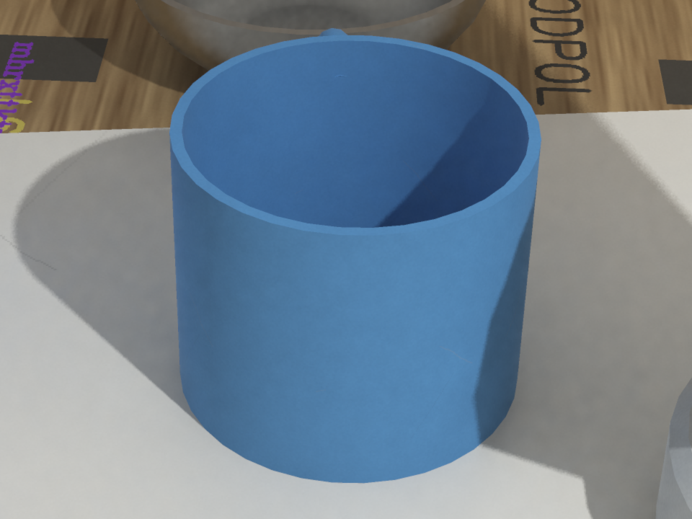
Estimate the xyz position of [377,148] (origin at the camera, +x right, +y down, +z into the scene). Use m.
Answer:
(0.009, -0.030, 0.503)

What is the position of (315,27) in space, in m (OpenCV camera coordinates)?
(-0.011, -0.081, 0.636)

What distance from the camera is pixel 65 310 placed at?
0.512 metres

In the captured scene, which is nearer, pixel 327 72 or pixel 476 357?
pixel 476 357

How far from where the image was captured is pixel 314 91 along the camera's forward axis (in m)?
0.491

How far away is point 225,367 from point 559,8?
26.5 cm

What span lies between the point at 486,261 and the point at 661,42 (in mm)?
240

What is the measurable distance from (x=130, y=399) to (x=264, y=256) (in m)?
0.080

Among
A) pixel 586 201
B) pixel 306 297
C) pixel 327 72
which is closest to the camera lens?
pixel 306 297

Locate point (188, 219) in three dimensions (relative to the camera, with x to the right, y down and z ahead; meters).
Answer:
(-0.038, -0.010, 0.439)

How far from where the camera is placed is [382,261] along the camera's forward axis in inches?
16.43

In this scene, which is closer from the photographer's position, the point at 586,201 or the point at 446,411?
the point at 446,411

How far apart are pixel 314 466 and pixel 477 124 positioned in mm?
100

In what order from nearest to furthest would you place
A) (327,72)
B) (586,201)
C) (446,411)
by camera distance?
(446,411), (327,72), (586,201)

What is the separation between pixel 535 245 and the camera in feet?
1.776

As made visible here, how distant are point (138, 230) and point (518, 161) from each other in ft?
0.437

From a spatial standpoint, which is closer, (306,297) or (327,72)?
(306,297)

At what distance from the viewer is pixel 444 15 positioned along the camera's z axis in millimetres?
570

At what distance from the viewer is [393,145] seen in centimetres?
50.1

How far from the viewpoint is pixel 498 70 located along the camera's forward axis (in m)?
0.627

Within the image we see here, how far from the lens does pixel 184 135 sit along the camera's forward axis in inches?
17.84

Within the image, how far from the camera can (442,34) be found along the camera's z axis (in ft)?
1.891
